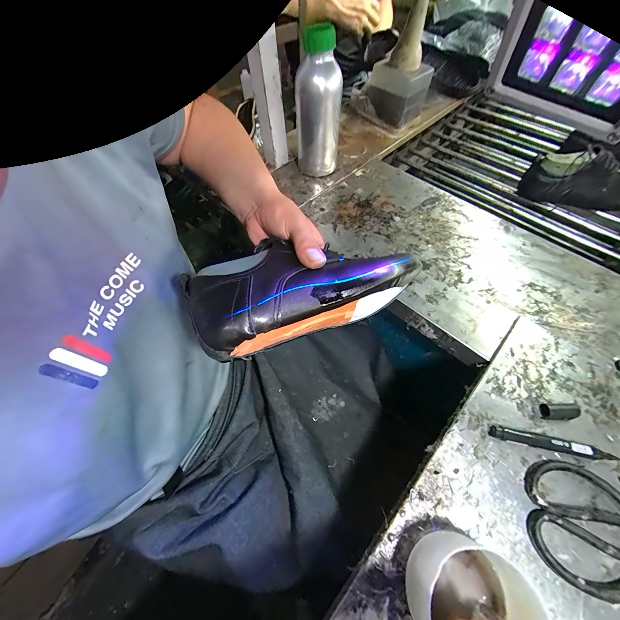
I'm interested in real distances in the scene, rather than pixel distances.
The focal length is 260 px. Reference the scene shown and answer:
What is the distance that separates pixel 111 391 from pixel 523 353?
486mm

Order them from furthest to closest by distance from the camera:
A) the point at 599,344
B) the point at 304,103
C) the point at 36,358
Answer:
1. the point at 304,103
2. the point at 599,344
3. the point at 36,358

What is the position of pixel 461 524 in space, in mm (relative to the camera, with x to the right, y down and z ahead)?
(157, 222, 273)

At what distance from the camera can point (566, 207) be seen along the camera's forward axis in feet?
2.116

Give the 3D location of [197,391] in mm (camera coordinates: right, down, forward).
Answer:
(-143, 103, 335)

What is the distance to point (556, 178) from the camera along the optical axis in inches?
23.47

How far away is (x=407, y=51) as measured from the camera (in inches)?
24.40

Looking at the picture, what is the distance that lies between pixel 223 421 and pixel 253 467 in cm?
9.3

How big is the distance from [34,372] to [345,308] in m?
0.231

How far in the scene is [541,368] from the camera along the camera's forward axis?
352 mm

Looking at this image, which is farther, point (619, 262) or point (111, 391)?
point (619, 262)

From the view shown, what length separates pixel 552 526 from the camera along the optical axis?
27.3cm

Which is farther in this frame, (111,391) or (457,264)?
(457,264)

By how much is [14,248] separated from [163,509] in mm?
358

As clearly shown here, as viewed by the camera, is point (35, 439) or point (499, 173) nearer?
point (35, 439)

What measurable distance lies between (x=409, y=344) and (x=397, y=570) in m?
0.357

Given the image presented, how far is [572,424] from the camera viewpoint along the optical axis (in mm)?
313

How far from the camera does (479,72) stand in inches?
33.56

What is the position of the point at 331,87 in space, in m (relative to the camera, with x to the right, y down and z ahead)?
(0.038, -0.401, 0.475)

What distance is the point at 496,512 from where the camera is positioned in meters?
0.279

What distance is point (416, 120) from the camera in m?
0.728

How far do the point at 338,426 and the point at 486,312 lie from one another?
0.317 metres

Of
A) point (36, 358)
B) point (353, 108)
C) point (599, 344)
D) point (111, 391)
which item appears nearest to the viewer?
point (36, 358)
